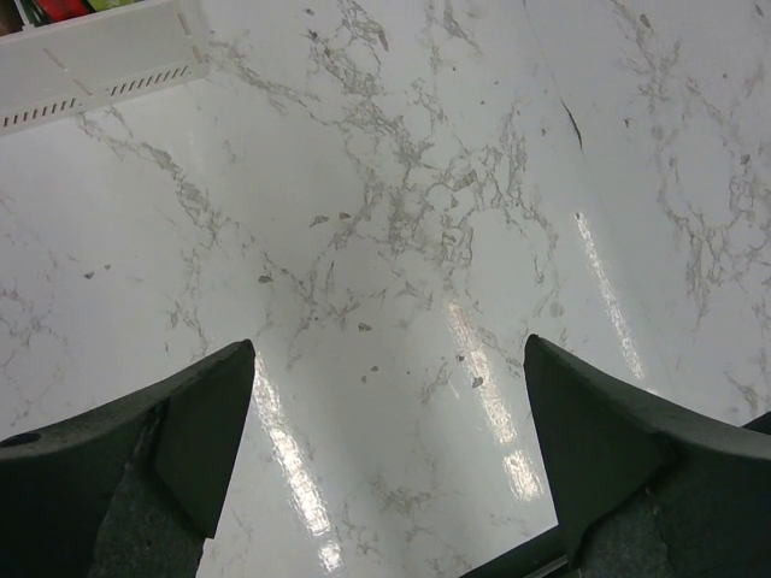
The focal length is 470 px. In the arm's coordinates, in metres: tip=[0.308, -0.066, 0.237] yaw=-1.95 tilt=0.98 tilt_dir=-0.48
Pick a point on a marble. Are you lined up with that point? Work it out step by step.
Marble: at (394, 189)
Where the gripper would land if lowered vertically: (347, 341)
Offset right in the picture ≈ 0.037 m
Offset up in the picture ≈ 0.123 m
Picture right, in the arm's axes = (cos(yaw), sin(yaw)) = (cos(-1.95), sin(-1.95)) = (-0.370, -0.929)
Picture up, in the arm's axes = (-sin(yaw), cos(yaw)) = (0.929, -0.370)
Move = offset right × picture right + offset up × picture up = 0.037 × (-0.370, -0.929) + 0.123 × (0.929, -0.370) = (0.101, -0.080) m
Goal = tip + move = (0.308, -0.066) + (0.101, -0.080) = (0.409, -0.146) m
Distance to move = √(0.101² + (-0.080)²) = 0.129 m
Lined up (within 0.02 m)? 0.129 ≥ 0.02, so no
